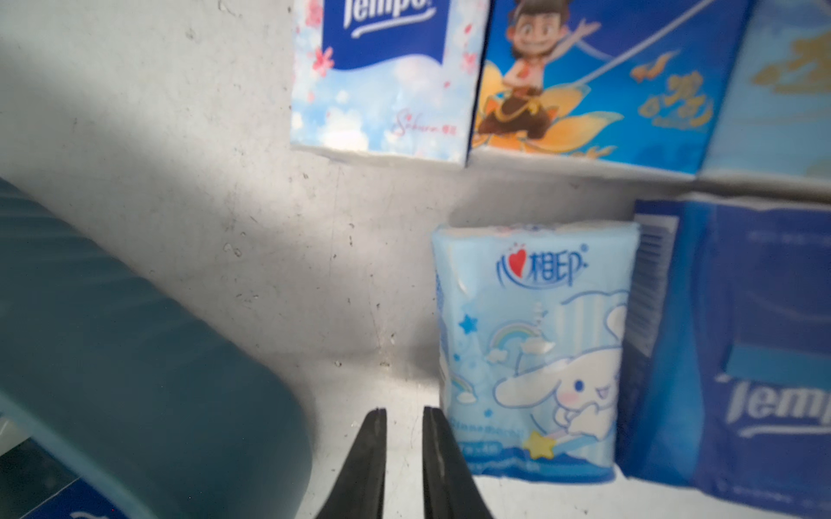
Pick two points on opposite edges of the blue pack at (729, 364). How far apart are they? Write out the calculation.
Physical size ≈ 7.1 cm
Opposite edges: (722, 497), (740, 199)
Apparent size = √((740 - 722)² + (497 - 199)²) = 299 px
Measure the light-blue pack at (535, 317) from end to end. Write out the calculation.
Physical size ≈ 6.8 cm
Opposite edges: (535, 226), (535, 480)
Apparent size = 480 - 226 = 254 px
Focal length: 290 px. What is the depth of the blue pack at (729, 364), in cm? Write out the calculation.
Depth = focal length · physical size / apparent size = 290 · 7.1 / 299 = 6.9 cm
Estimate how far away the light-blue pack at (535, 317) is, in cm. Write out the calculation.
Depth = focal length · physical size / apparent size = 290 · 6.8 / 254 = 7.8 cm
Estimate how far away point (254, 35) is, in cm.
10.6
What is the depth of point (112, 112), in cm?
12.1
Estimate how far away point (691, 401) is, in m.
0.073
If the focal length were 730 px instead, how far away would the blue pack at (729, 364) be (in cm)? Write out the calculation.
Depth = focal length · physical size / apparent size = 730 · 7.1 / 299 = 17.3 cm
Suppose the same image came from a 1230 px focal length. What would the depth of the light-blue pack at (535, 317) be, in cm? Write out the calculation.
Depth = focal length · physical size / apparent size = 1230 · 6.8 / 254 = 32.9 cm
